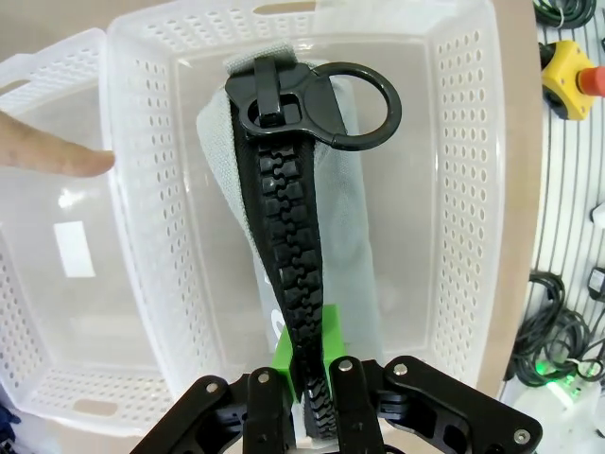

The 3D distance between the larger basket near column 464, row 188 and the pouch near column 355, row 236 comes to 4 in.
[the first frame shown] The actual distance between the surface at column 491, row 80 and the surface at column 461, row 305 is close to 6 in.
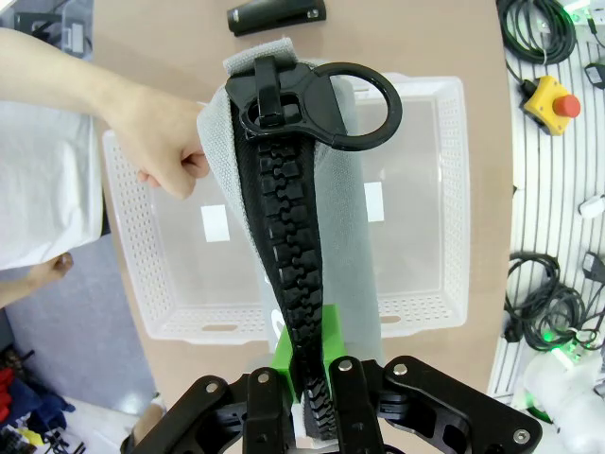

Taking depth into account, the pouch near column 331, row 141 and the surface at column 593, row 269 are 27 in apart.
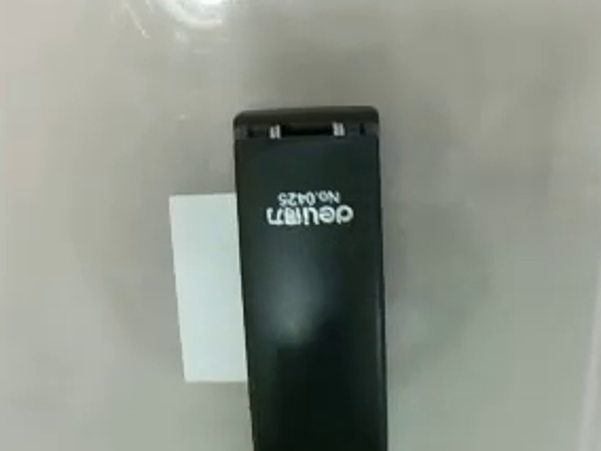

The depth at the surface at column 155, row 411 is 8 in.
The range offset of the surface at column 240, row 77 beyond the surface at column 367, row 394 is 1 in.
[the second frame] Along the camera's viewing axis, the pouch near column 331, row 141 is 4 in out.
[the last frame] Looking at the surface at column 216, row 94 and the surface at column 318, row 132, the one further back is the surface at column 216, row 94.
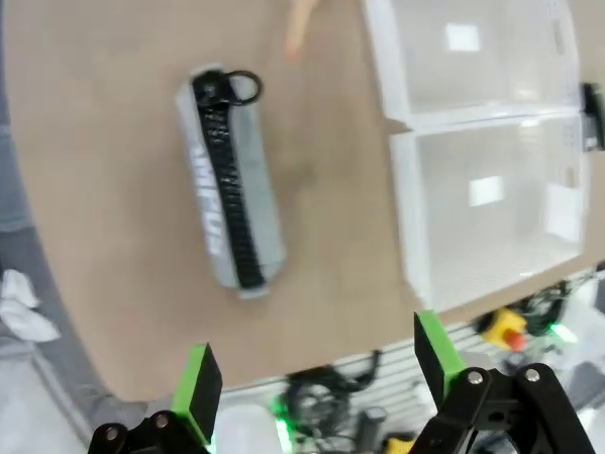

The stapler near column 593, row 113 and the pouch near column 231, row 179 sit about 22 in from each other.
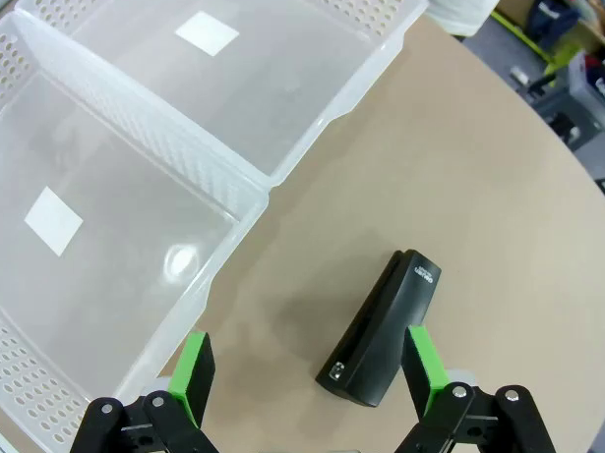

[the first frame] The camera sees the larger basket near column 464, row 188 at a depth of 8 in.
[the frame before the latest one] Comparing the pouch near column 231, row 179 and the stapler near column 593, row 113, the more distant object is the stapler.
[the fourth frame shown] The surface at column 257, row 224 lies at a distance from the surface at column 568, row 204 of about 18 in.
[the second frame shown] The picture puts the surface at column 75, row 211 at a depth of 20 in.
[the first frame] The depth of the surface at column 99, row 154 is 6 in.
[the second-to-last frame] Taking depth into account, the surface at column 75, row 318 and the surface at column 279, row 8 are 18 in apart.
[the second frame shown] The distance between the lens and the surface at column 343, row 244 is 7 in.
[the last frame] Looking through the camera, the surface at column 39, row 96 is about 10 in away.
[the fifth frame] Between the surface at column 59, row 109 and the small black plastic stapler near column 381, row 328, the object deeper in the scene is the surface at column 59, row 109.
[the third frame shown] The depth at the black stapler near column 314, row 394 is 6 in.
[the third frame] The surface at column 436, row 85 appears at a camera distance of 7 in.
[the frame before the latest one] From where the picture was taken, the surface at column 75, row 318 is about 16 in away.
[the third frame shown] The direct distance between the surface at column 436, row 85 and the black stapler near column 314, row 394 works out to 3 in.
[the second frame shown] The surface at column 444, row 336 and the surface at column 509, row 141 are 12 in apart.
